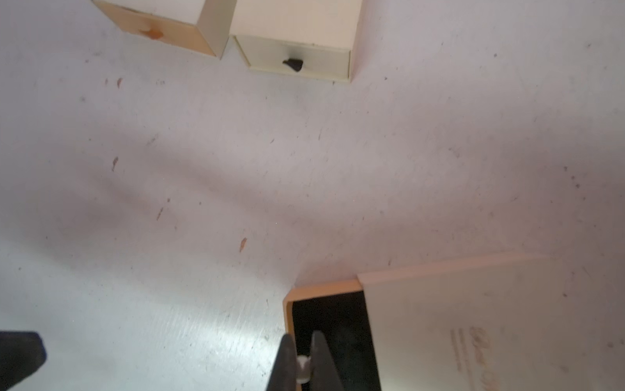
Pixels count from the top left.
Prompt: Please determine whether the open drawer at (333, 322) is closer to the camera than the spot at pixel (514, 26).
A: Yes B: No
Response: A

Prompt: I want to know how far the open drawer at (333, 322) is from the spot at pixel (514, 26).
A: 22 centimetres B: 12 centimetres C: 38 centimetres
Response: A

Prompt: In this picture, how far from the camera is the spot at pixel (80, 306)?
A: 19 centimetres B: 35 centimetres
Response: A

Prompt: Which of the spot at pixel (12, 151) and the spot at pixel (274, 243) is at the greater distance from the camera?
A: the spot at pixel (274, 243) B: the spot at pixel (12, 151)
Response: B

